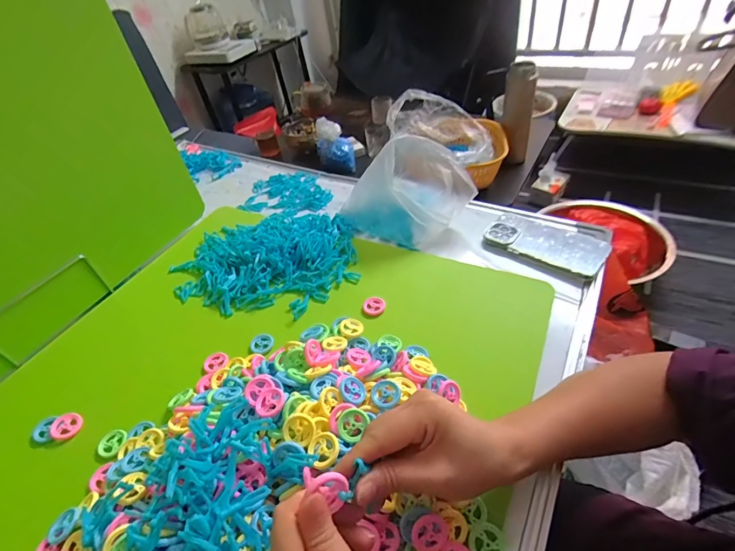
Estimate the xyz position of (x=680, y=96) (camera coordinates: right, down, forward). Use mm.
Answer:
(999, -572, 1236)

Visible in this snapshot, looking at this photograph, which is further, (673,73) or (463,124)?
(673,73)

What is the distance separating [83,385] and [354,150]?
76.6 centimetres

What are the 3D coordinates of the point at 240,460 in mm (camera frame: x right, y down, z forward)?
(-111, 163, 341)

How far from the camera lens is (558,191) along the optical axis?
1324 millimetres

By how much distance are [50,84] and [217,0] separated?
4.019ft

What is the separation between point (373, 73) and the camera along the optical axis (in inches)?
59.70

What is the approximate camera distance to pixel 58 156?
0.618m

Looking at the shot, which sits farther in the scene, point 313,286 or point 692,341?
point 692,341

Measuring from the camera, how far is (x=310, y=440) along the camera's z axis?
350 millimetres

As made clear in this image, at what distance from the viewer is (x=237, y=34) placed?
1.530m

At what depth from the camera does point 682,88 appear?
124.9cm

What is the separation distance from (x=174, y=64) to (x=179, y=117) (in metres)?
0.208

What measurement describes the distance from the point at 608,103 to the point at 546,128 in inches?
18.82

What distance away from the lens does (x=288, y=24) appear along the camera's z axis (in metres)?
1.505

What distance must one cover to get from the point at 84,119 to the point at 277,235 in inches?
13.57

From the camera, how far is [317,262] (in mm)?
563

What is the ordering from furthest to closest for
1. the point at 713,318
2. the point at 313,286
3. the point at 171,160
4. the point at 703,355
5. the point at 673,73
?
1. the point at 673,73
2. the point at 713,318
3. the point at 171,160
4. the point at 313,286
5. the point at 703,355

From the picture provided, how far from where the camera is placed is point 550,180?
4.274 feet

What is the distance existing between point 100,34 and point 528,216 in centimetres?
65.6

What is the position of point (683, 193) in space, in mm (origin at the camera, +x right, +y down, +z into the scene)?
(1021, -264, 1252)

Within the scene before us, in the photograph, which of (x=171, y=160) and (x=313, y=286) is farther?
(x=171, y=160)

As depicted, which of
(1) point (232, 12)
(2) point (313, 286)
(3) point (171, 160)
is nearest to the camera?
(2) point (313, 286)
